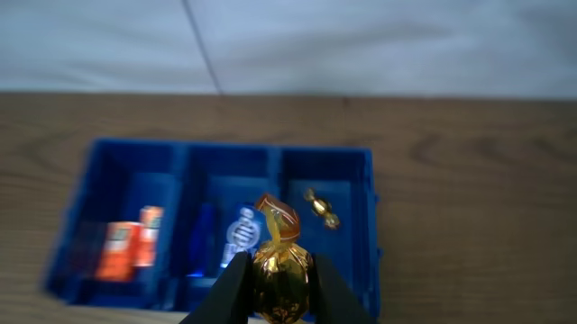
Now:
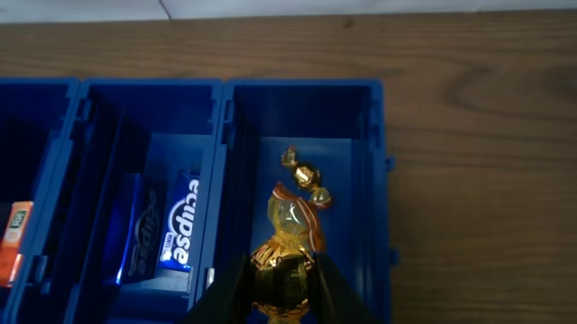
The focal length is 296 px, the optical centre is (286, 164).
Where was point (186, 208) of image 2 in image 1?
[241, 227]
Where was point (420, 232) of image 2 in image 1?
[397, 245]
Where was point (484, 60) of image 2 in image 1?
[436, 131]
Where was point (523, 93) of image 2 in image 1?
[461, 153]
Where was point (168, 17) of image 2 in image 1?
[219, 93]
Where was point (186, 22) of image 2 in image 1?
[231, 96]
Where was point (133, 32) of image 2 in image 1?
[193, 102]
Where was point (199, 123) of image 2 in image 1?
[250, 170]
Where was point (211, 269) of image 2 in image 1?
hidden
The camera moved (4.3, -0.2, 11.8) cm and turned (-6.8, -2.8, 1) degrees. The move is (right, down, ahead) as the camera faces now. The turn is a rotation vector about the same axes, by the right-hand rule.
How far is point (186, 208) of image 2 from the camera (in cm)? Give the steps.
Match in image 1: (241, 227)
Lens distortion: small
With the camera's turn undone = (241, 227) rotated by (6.8, 2.8, -1) degrees = (257, 191)
Disparity in x = 257 - 186 = 71 px
Pixels from centre = 257 - 286 = -29 px
Depth = (focal length * move right - pixels from centre * move ahead) / disparity = (296 * 4.3 - (-29) * 11.8) / 71 = (1272.8 - (-342.2)) / 71 = 1615 / 71 = 22.7 cm
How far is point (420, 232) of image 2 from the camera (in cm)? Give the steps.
Match in image 1: (397, 245)
Lens distortion: small
With the camera's turn undone = (397, 245) rotated by (6.8, 2.8, -1) degrees = (412, 207)
Disparity in y = 207 - 232 = -25 px
Pixels from centre = 207 - 164 = 43 px
Depth = (focal length * move down - pixels from centre * move ahead) / disparity = (296 * (-0.2) - 43 * 11.8) / (-25) = (-59.2 - 507.4) / (-25) = -566.6 / (-25) = 22.7 cm
